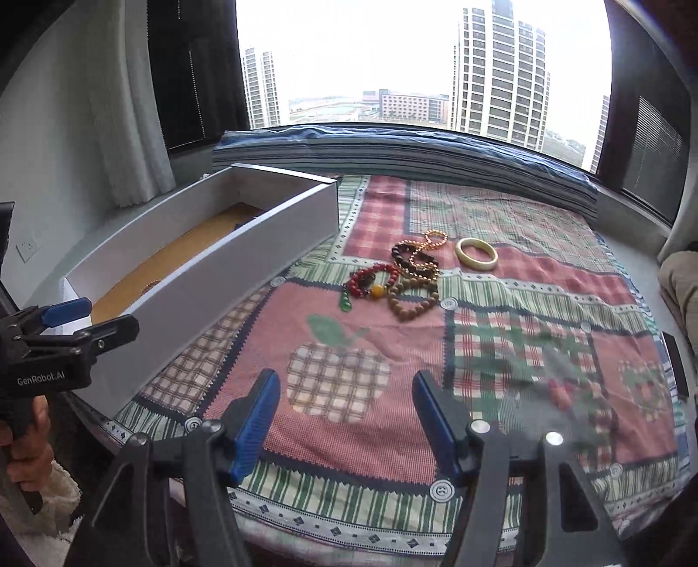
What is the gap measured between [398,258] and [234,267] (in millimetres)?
233

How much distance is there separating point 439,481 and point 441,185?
621mm

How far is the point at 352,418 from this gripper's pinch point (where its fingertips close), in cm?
13.4

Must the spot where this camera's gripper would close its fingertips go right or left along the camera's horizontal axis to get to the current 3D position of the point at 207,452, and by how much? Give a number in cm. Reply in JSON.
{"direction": "left", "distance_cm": 4.1}

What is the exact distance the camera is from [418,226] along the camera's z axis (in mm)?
480

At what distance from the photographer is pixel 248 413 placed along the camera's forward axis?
82 mm

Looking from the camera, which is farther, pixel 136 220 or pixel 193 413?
pixel 136 220

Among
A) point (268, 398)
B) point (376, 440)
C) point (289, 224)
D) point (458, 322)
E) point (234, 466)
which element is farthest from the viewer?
point (289, 224)

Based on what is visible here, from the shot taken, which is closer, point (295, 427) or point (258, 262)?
point (295, 427)

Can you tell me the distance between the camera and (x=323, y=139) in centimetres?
62.3

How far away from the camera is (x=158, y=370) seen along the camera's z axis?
275 millimetres

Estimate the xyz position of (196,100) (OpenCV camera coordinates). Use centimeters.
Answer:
(-55.7, -75.8, 67.9)

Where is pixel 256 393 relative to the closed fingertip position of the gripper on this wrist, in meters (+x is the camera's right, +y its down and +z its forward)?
(-0.035, -0.002, -0.035)

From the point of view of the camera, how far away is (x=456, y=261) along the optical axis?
39.5 cm

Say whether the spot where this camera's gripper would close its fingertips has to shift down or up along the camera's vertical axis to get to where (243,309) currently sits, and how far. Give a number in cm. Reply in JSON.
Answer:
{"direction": "up", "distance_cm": 2.6}

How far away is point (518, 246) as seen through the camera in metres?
0.427

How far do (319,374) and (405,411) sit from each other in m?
0.100

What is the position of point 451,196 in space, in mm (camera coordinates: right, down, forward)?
(247, -243, 555)

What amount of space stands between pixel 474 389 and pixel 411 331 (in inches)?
4.07

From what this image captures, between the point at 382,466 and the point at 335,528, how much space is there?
0.072 m

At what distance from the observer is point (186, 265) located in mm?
268

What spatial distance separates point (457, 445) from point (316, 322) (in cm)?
27.2

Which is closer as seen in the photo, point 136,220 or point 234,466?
point 234,466

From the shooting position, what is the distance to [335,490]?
0.192 m

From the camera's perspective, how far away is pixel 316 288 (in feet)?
1.222

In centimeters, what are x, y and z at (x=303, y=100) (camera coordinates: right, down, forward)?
(-13.4, -65.2, 68.1)

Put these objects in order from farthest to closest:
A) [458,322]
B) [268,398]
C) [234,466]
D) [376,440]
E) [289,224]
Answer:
[289,224]
[458,322]
[376,440]
[268,398]
[234,466]
